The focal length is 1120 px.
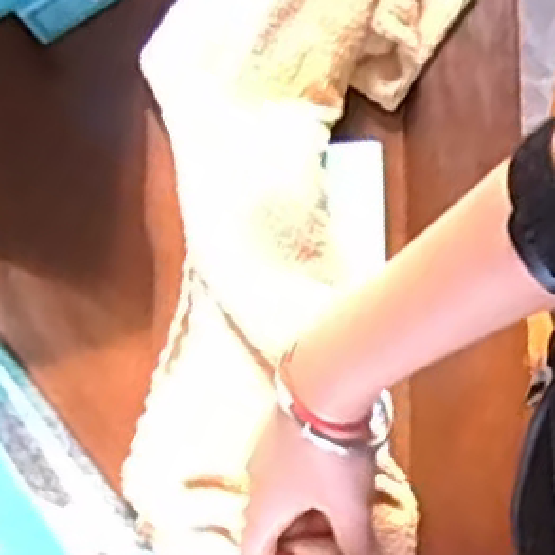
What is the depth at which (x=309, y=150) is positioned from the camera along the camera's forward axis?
0.609m

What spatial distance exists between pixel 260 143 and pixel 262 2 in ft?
0.329

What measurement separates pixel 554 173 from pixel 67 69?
411 millimetres

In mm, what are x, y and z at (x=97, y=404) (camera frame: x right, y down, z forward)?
(-103, 73, 647)

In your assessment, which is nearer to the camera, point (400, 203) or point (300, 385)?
point (300, 385)

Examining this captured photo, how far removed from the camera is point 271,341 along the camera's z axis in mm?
578

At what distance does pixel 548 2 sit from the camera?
142.2 cm

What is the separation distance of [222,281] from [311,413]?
0.465ft

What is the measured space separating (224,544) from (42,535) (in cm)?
9.9

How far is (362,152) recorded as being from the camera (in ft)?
2.000

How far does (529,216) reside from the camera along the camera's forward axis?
0.383 m

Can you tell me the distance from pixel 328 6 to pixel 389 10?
1.38 inches

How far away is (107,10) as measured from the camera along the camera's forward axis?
0.708 m

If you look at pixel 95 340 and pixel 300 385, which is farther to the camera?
pixel 95 340

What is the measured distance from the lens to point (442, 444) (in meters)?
0.603

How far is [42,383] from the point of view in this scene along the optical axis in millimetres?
653

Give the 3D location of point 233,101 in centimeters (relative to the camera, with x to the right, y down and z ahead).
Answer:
(-2.4, -9.8, 63.4)

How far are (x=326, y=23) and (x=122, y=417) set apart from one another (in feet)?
0.825

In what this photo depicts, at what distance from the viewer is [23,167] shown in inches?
27.57

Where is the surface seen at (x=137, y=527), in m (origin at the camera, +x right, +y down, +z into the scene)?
(-0.076, 0.136, 0.605)
